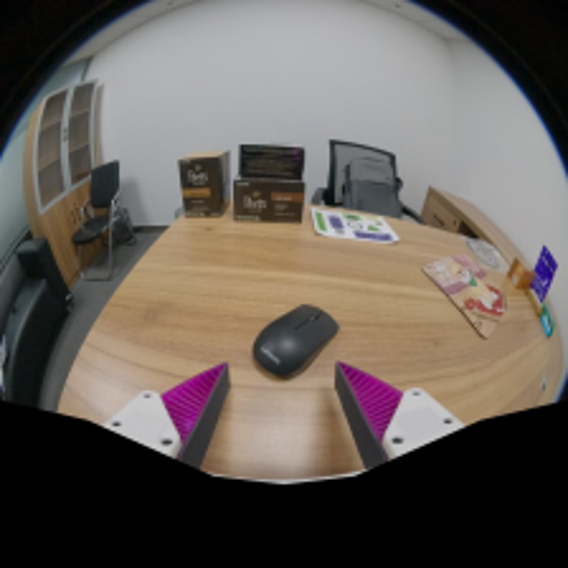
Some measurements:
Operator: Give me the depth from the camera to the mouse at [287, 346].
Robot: In this image, the depth of the mouse at [287, 346] is roughly 0.215 metres.
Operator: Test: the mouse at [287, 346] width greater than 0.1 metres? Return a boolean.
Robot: false
